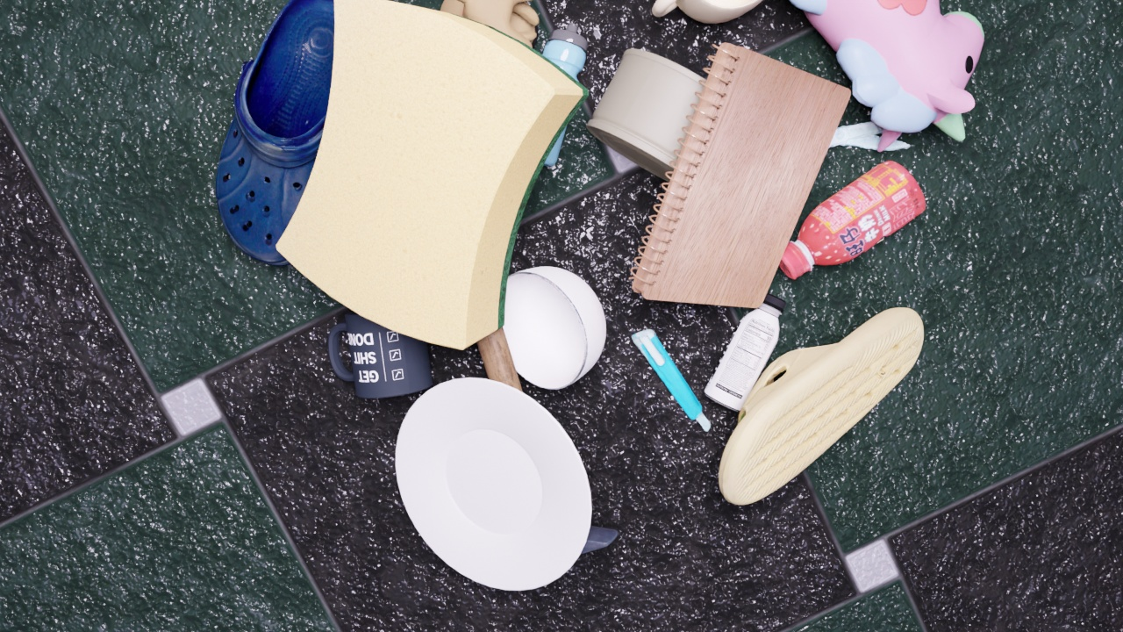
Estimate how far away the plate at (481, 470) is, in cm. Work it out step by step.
Opposite edges: (492, 379), (492, 588)
Real size ≈ 19.4 cm
Size in pixels = 588 - 379 = 209 px
Focal length ≈ 810 px
Depth = focal length · real size / size in pixels = 810 · 19.4 / 209 = 75.2 cm
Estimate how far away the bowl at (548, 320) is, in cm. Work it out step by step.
Opposite edges: (554, 266), (554, 389)
Real size ≈ 11.4 cm
Size in pixels = 389 - 266 = 123 px
Depth = focal length · real size / size in pixels = 810 · 11.4 / 123 = 75.1 cm
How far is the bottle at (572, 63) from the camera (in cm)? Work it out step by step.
Opposite edges: (567, 25), (550, 167)
Real size ≈ 13.3 cm
Size in pixels = √((567 - 550)² + (167 - 25)²) = 143 px
Depth = focal length · real size / size in pixels = 810 · 13.3 / 143 = 75.3 cm
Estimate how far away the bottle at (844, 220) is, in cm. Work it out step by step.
Opposite edges: (780, 269), (915, 178)
Real size ≈ 15.3 cm
Size in pixels = √((915 - 780)² + (269 - 178)²) = 163 px
Depth = focal length · real size / size in pixels = 810 · 15.3 / 163 = 76.0 cm
